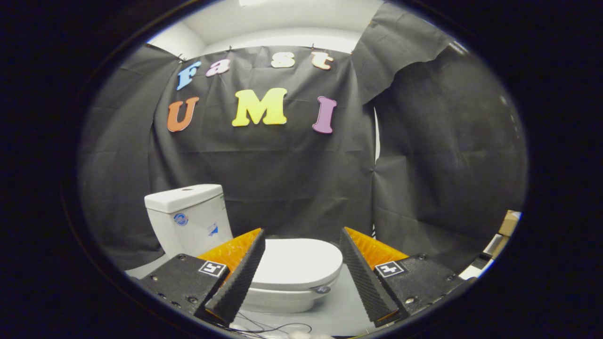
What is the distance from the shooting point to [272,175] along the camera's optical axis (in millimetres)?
1085

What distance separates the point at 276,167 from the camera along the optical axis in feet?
3.542

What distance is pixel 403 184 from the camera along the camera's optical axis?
0.719m

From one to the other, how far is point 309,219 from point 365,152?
0.729 m

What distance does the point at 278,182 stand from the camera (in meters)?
1.102

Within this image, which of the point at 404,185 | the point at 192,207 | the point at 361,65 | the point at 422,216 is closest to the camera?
the point at 192,207

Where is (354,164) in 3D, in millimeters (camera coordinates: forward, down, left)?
(1067, -65, -350)

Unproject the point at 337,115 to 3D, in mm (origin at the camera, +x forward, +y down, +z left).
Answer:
(1051, -489, -234)

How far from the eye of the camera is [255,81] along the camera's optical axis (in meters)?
0.929

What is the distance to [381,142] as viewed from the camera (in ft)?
2.915

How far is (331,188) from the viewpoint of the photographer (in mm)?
1151

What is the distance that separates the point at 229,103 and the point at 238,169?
1.950ft

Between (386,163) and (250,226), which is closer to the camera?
(386,163)

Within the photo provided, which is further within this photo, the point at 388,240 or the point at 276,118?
the point at 276,118

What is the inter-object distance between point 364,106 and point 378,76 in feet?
0.970

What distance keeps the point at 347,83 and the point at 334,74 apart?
14.1 cm

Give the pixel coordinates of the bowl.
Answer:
(282, 297)

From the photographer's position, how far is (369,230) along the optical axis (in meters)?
1.006
